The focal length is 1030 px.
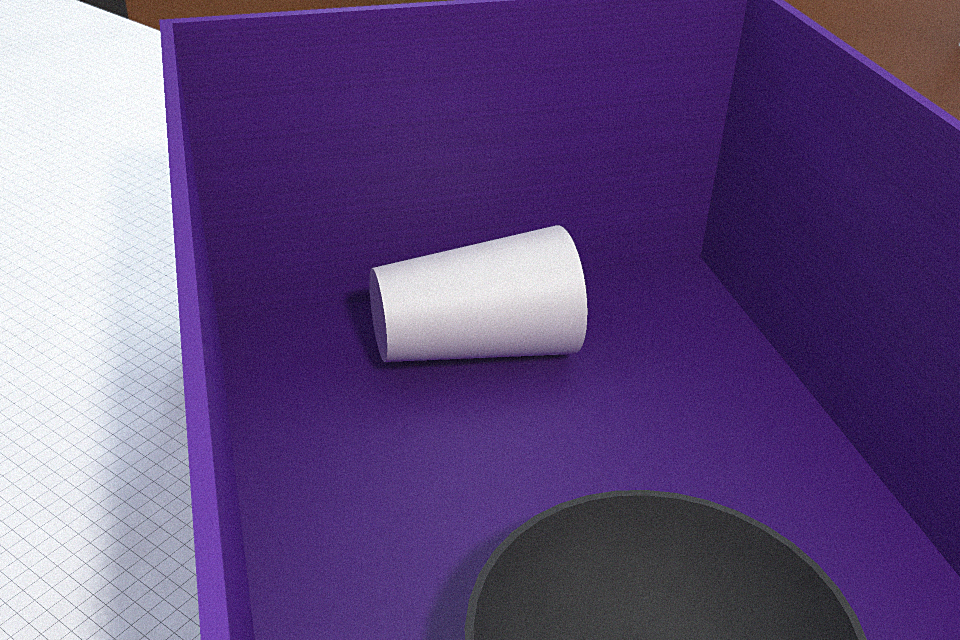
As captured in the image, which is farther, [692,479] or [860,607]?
[692,479]

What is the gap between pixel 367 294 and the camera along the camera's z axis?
581mm

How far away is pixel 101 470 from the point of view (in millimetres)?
474

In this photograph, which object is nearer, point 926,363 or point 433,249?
point 926,363

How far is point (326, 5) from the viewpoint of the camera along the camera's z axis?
270.4 centimetres

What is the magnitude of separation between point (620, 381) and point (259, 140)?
0.719ft

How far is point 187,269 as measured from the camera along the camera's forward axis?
0.306 meters

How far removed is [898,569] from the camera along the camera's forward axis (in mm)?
436

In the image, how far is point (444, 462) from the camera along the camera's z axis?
48.1 cm

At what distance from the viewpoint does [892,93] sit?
43.4 centimetres

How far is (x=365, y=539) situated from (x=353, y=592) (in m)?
0.028

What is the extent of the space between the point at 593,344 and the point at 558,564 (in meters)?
0.180

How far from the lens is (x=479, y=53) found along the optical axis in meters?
0.514

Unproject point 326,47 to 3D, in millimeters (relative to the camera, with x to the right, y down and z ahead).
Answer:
(-73, -130, 491)

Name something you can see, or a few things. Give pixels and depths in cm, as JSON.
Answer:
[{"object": "cup", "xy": [483, 300], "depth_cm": 49.9}]

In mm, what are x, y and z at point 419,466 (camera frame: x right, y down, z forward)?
(-28, 68, 478)

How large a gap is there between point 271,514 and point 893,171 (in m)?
0.307

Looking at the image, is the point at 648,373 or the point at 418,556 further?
the point at 648,373
